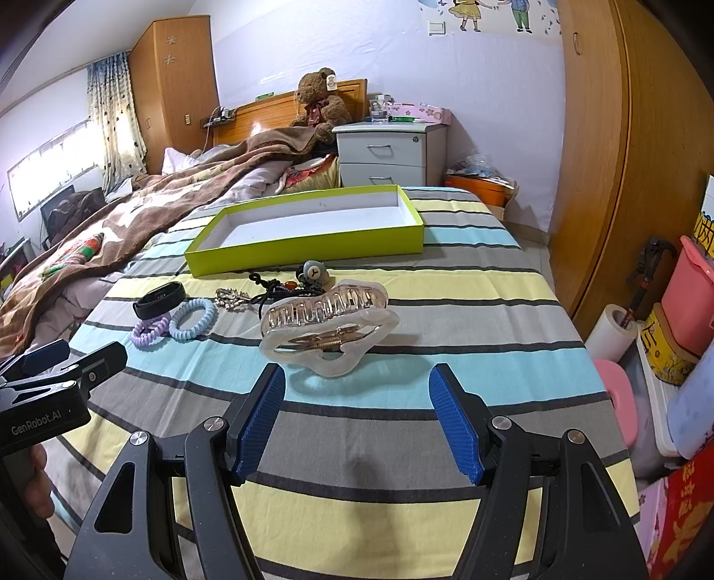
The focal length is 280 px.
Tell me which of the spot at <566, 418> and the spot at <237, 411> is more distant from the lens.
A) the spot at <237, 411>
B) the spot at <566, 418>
B) the spot at <566, 418>

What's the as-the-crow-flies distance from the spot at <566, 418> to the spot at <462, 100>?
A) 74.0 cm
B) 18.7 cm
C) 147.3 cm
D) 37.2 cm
C) 147.3 cm

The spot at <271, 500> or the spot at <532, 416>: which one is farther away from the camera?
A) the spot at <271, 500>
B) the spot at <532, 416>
B) the spot at <532, 416>

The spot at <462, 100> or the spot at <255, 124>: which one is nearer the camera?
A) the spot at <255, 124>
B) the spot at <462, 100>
B) the spot at <462, 100>

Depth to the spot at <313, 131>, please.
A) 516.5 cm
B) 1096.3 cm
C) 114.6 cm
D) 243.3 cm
C) 114.6 cm

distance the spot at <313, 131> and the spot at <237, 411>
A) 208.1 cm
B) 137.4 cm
B) 137.4 cm

